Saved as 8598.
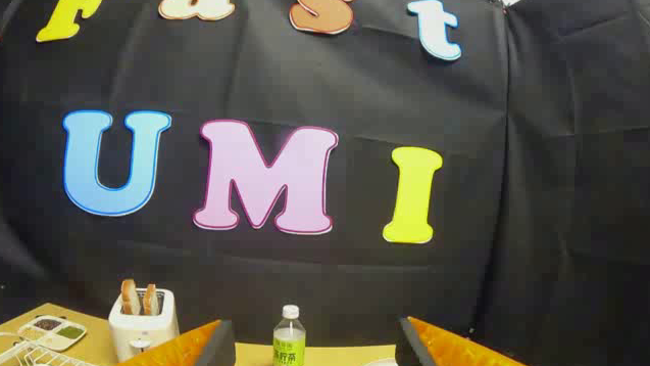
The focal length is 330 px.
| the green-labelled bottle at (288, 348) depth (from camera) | 19.8 in |
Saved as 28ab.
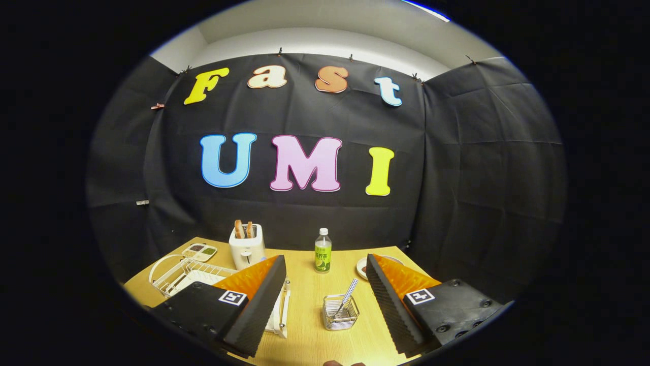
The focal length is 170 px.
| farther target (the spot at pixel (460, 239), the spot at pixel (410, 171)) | The spot at pixel (410, 171) |
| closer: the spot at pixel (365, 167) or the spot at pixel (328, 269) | The spot at pixel (328, 269) |
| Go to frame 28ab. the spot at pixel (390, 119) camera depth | 33.6 in |
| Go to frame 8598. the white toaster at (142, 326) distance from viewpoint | 17.7 in |
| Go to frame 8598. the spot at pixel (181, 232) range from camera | 29.2 in |
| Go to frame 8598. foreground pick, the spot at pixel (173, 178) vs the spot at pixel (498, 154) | The spot at pixel (173, 178) |
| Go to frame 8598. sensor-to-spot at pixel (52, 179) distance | 25.9 in |
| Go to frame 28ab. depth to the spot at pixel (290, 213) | 30.3 in |
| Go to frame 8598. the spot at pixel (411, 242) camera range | 34.9 in |
